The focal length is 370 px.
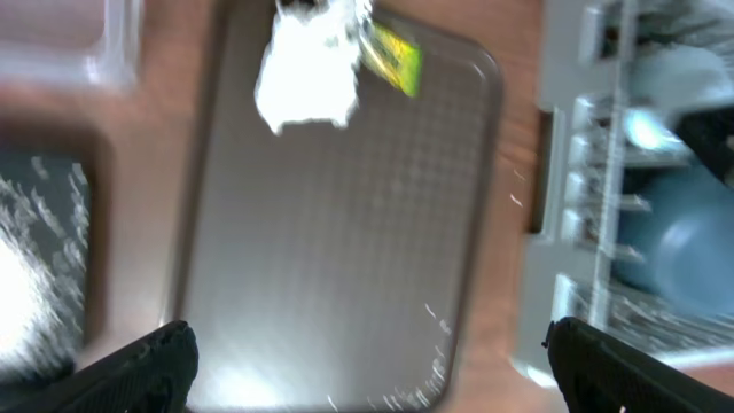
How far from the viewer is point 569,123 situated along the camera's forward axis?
0.394 meters

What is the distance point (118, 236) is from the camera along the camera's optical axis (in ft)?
1.003

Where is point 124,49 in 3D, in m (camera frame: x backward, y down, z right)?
(-0.295, -0.126, -0.196)

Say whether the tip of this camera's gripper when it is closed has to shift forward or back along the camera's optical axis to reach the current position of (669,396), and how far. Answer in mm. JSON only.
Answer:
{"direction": "back", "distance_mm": 39}

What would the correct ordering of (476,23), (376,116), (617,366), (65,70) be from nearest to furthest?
(617,366), (65,70), (376,116), (476,23)

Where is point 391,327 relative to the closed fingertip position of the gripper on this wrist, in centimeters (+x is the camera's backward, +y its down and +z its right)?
(-30.0, 9.4, 2.5)

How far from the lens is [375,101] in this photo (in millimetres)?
370

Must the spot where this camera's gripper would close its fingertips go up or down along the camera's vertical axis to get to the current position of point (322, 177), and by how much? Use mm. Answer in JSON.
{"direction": "up", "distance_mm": 62}

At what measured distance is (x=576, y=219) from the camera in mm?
388

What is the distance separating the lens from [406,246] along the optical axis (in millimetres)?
394

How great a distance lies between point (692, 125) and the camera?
1.182 feet

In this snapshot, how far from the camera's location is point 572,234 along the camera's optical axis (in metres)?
0.388

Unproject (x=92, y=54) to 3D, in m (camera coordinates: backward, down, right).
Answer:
(-0.288, -0.120, -0.217)

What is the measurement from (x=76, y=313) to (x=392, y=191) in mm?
293

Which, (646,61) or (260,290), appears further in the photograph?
(646,61)

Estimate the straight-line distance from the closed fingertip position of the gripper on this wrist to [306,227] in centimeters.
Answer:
26.8

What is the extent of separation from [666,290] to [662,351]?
75mm

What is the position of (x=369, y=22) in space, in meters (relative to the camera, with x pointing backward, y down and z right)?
(-0.350, -0.175, 0.001)

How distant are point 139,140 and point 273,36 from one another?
0.479ft

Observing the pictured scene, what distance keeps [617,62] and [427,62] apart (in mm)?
180

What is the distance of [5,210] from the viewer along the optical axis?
27.6 centimetres

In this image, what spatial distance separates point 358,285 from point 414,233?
0.080 m

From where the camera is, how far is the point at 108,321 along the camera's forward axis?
30.7 centimetres

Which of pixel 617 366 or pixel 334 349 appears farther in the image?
pixel 334 349

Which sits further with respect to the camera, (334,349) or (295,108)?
(334,349)

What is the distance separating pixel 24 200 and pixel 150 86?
0.417 ft

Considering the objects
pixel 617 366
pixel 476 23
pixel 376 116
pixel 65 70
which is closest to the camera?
pixel 617 366
